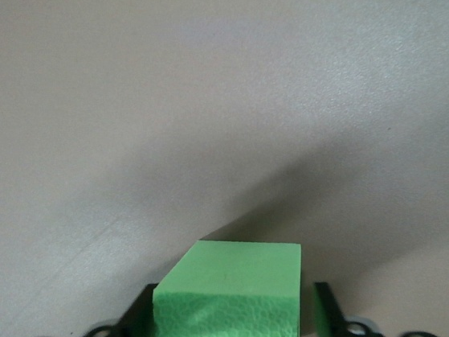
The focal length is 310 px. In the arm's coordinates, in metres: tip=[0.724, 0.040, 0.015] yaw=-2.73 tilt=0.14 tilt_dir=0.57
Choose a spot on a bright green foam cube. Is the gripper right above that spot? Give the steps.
Bright green foam cube: pixel (227, 302)
Going straight down, the gripper lands at: (238, 291)
Gap right in the picture: about 0.004 m
Gap up in the picture: about 0.018 m (measured parallel to the ground, though from here the point appears below the landing spot)
Picture right, in the arm's axes = (cos(yaw), sin(yaw)) = (cos(-2.73), sin(-2.73)) = (-0.916, -0.400)
Picture up, in the arm's axes = (-sin(yaw), cos(yaw)) = (0.400, -0.916)
Move = gap right * picture right + gap up * picture up = 0.004 * (-0.916, -0.400) + 0.018 * (0.400, -0.916) = (0.004, -0.018) m
Goal = tip + move = (0.724, 0.040) + (0.004, -0.018) = (0.728, 0.022) m
Length of the move = sqrt(0.004^2 + (-0.018)^2) = 0.018 m
Lined up (within 0.02 m)? 0.018 < 0.02, so yes
